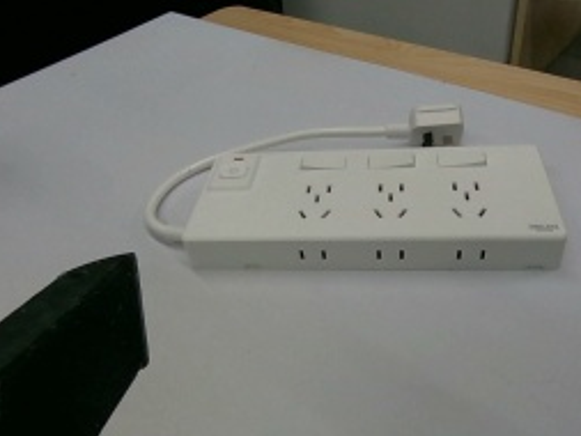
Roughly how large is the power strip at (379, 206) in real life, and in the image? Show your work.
Physical size ≈ 20.9 cm
Edges: (196, 206), (554, 206)
Size in pixels = 554 - 196 = 358 px
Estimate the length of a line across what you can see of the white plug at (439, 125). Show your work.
Physical size ≈ 3.6 cm
Edges: (409, 125), (462, 125)
Size in pixels = 462 - 409 = 53 px
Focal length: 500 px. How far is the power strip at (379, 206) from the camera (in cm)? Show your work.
Depth = focal length · physical size / size in pixels = 500 · 20.9 / 358 = 29.2 cm
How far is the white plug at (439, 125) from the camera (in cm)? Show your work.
Depth = focal length · physical size / size in pixels = 500 · 3.6 / 53 = 34.0 cm
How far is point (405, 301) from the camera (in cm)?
27.0
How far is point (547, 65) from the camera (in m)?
1.693
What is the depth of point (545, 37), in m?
1.579
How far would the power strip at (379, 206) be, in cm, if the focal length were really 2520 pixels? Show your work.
Depth = focal length · physical size / size in pixels = 2520 · 20.9 / 358 = 147.1 cm
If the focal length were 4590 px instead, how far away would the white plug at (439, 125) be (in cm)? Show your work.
Depth = focal length · physical size / size in pixels = 4590 · 3.6 / 53 = 311.8 cm
